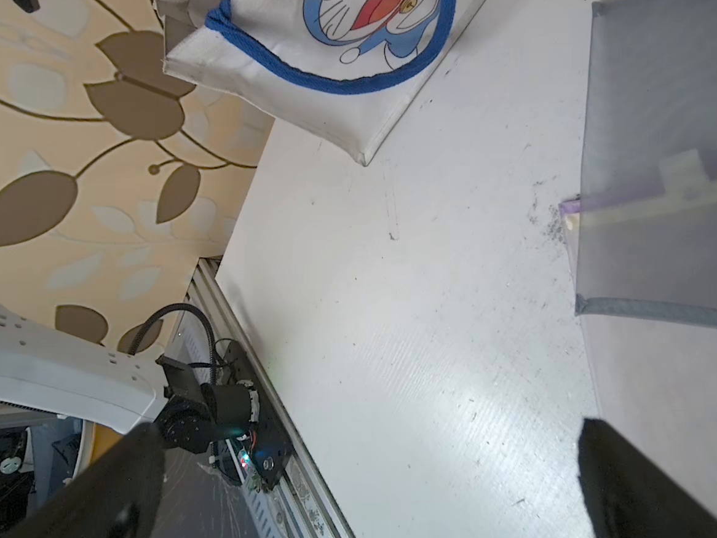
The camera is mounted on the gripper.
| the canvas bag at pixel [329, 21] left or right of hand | left |
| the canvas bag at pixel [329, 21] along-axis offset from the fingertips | 32.1 centimetres |
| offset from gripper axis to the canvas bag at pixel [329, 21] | 3.1 centimetres left, then 6.7 centimetres up |
